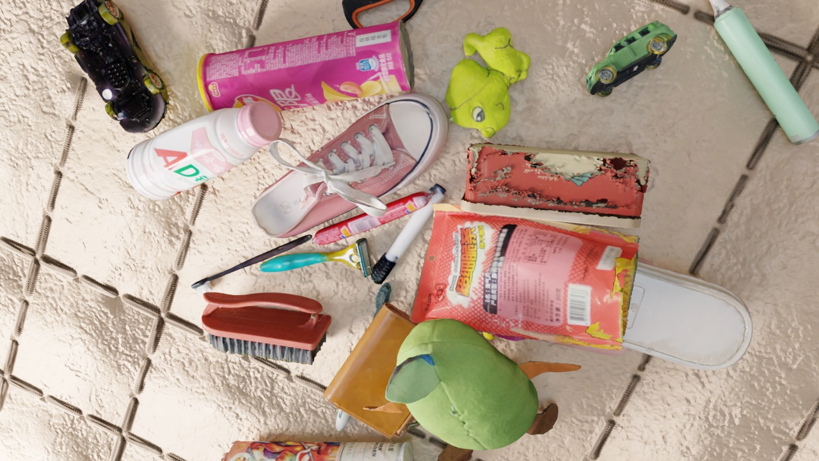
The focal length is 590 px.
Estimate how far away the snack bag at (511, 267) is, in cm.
56.8
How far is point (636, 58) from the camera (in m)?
0.546
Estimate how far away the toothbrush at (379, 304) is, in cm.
67.6
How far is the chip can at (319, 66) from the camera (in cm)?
60.2
